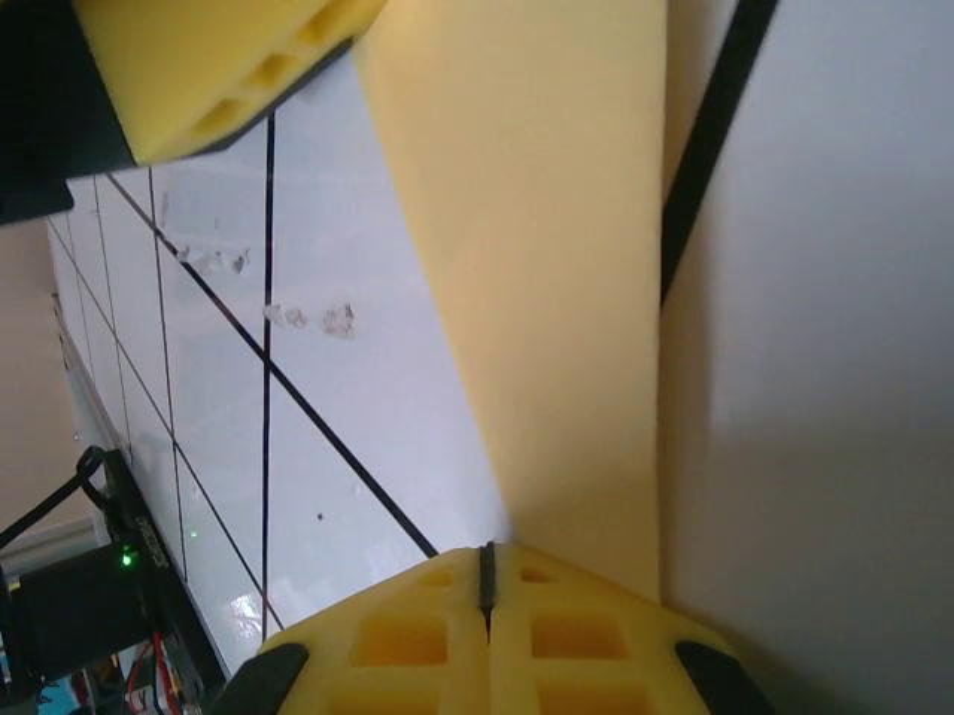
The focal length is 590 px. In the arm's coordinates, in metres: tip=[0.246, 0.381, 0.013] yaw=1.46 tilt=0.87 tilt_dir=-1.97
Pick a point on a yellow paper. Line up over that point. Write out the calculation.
Yellow paper: pixel (517, 107)
Where the gripper would land: (511, 568)
Error right in the picture ≈ 0.004 m
Error up in the picture ≈ 0.070 m
Picture right, in the arm's axes = (cos(yaw), sin(yaw)) = (cos(1.46), sin(1.46)) = (0.111, 0.994)
Picture up, in the arm's axes = (-sin(yaw), cos(yaw)) = (-0.994, 0.111)
Move = error right * picture right + error up * picture up = 0.004 * (0.111, 0.994) + 0.070 * (-0.994, 0.111) = (-0.069, 0.012) m
New position = tip + move = (0.246, 0.381) + (-0.069, 0.012) = (0.177, 0.393) m
Distance to move = sqrt((-0.069)^2 + 0.012^2) = 0.070 m
Lined up before the move (within 0.02 m)? 0.070 >= 0.02, so no
